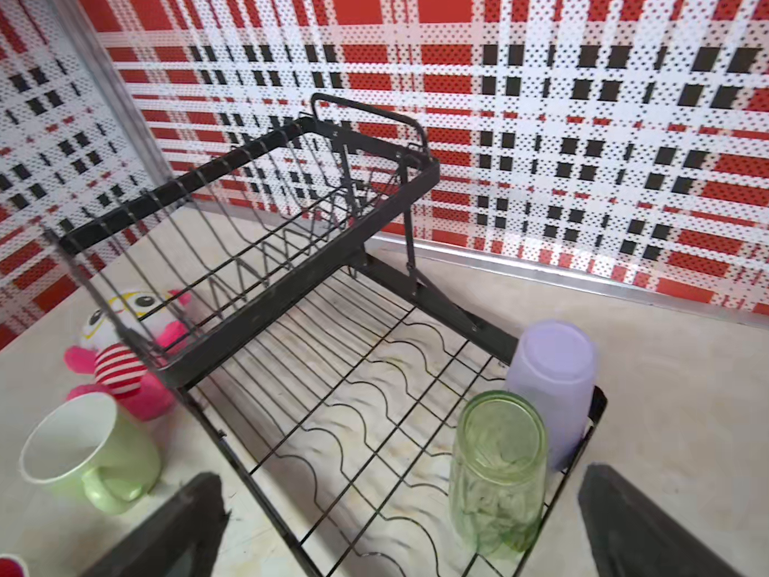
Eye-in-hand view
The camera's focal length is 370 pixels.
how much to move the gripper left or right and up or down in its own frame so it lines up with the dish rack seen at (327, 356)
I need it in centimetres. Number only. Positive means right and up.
-9.9, -20.7
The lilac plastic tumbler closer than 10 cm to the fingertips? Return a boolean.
False
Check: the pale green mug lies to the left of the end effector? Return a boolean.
True
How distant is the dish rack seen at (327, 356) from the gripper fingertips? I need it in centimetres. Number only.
41.3
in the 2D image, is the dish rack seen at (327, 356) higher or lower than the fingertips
Higher
